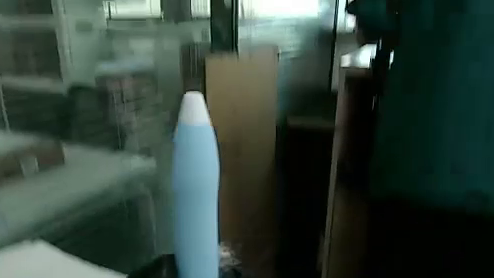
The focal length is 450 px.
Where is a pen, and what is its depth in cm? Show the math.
Position in the image: (195, 217)
Edge pixels: (177, 268), (218, 268)
Apparent size = 218 - 177 = 41 px
Actual size ~ 1.2 cm
Distance = focal length * actual size / apparent size = 450 * 1.2 / 41 = 13.2 cm
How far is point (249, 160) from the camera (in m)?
1.403
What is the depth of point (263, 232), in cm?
155.3
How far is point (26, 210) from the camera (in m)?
0.873
